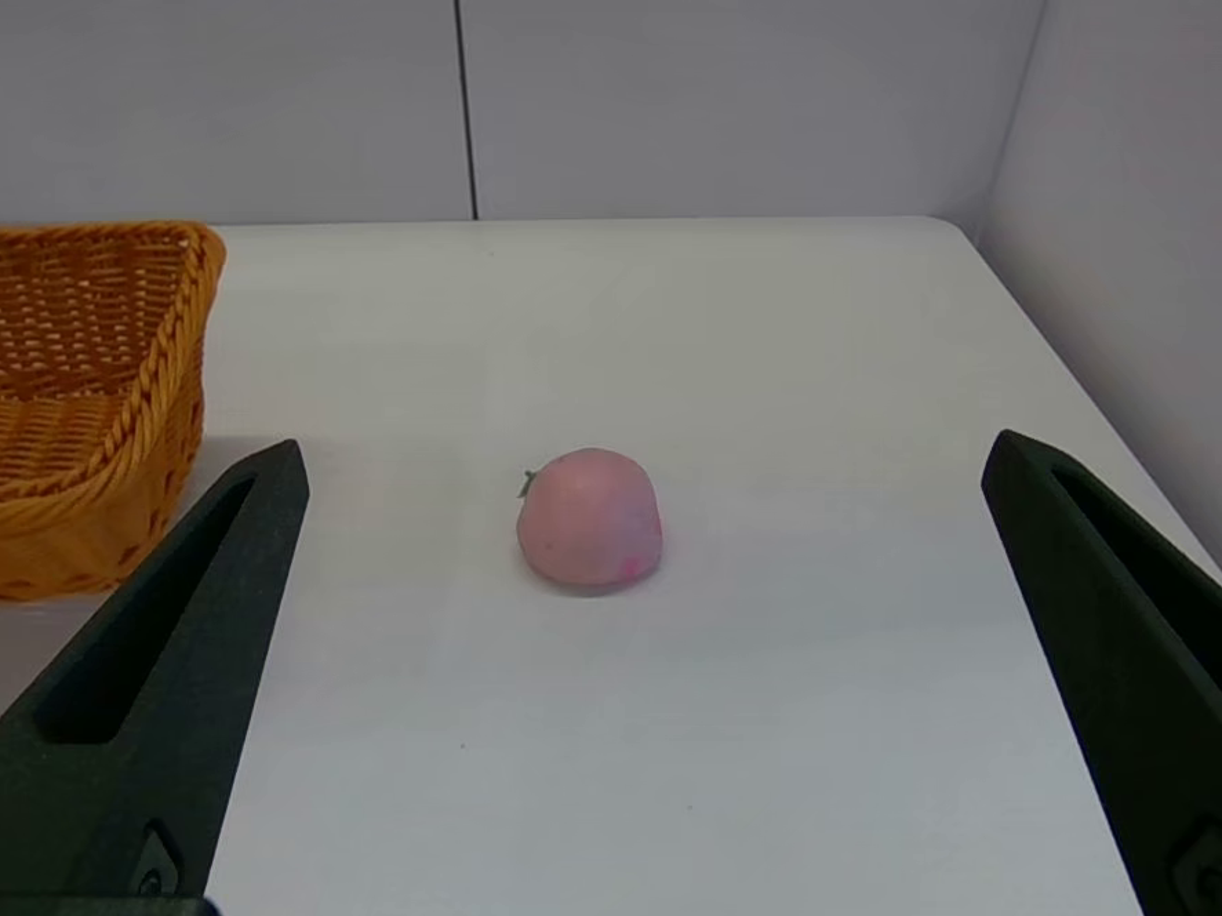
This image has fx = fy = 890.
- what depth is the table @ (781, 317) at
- roughly 0.545 meters
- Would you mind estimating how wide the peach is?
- roughly 0.057 meters
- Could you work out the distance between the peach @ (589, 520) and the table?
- roughly 0.269 meters
